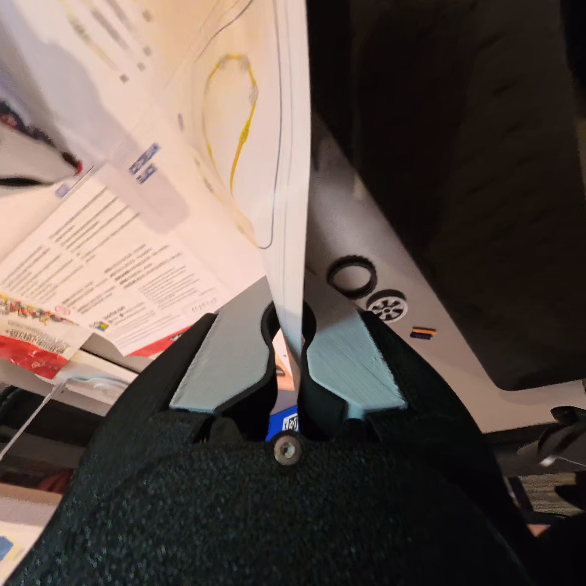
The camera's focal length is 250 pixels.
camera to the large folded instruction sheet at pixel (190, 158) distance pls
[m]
0.169 m
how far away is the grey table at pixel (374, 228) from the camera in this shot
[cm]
19.4 cm
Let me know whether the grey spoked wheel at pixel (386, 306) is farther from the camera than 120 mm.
yes
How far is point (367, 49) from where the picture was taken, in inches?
4.5 in
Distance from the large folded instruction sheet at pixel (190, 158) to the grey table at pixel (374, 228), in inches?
5.6 in
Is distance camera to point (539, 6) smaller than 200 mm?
yes
